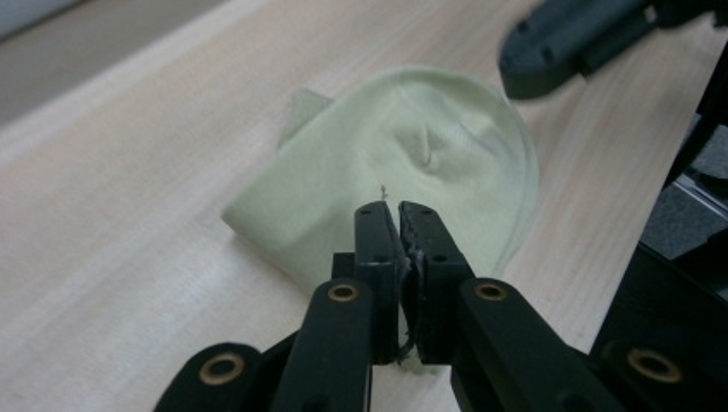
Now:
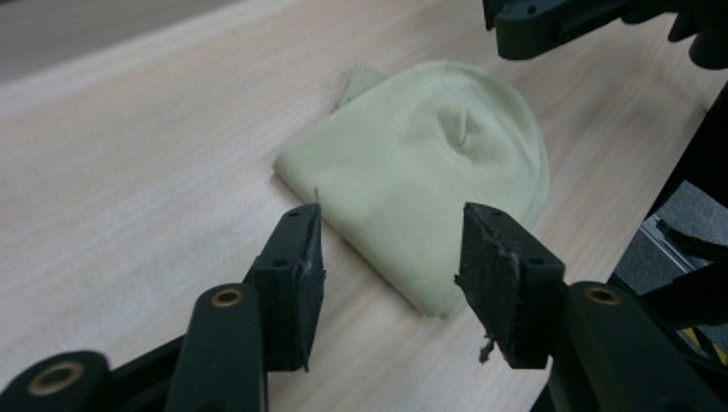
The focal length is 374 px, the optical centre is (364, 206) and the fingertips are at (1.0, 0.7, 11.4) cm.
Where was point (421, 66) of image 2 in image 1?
[373, 76]
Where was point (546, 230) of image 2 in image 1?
[542, 234]
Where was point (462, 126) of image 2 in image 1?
[425, 143]
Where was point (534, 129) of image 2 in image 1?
[511, 124]
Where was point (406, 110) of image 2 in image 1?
[362, 133]
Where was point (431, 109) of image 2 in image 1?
[387, 128]
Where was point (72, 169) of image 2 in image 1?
out of view
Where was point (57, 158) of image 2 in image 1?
out of view
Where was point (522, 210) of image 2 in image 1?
[509, 226]
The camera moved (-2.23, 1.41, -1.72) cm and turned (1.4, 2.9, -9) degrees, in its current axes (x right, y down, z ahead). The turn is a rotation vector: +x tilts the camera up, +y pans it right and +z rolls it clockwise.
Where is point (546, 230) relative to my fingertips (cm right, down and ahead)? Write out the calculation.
Same point in image 1: (542, 234)
Lens distortion: small
With the camera's turn undone = (542, 234) rotated by (-1.4, -2.9, 9) degrees = (513, 268)
Disparity in y = 268 − 230 = 38 px
Pixels from centre = 268 − 206 = 62 px
Depth = (focal length × move down − pixels from centre × move ahead) / disparity = (374 × 1.41 − 62 × (-1.72)) / 38 = (527.34 − (-106.64)) / 38 = 633.98 / 38 = 16.7 cm
Right of the camera = (x − centre x) × depth / focal length = (546 − 364) × 16.7 / 374 = 8.1 cm
Down from the camera = (y − centre y) × depth / focal length = (230 − 206) × 16.7 / 374 = 1.1 cm
Offset = (right, down, depth) − fingertips = (8.1, 1.1, 16.7) − (1.0, 0.7, 11.4) = (7.1, 0.4, 5.3) cm
Between the fingers? no
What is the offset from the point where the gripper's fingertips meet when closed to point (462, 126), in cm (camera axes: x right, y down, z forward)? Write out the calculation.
Same point in image 1: (425, 143)
Lens distortion: small
With the camera's turn undone = (425, 143) rotated by (-1.4, -2.9, 9) degrees = (414, 161)
Disparity in x = 414 − 462 = -48 px
Pixels from centre = 414 − 364 = 50 px
Depth = (focal length × move right − pixels from centre × move ahead) / disparity = (374 × (-2.23) − 50 × (-1.72)) / (-48) = (-834.02 − (-86)) / (-48) = -748.02 / (-48) = 15.6 cm
Right of the camera = (x − centre x) × depth / focal length = (462 − 364) × 15.6 / 374 = 4.1 cm
Down from the camera = (y − centre y) × depth / focal length = (126 − 206) × 15.6 / 374 = -3.3 cm
Offset = (right, down, depth) − fingertips = (4.1, -3.3, 15.6) − (1.0, 0.7, 11.4) = (3.1, -4.0, 4.2) cm
Between the fingers? no
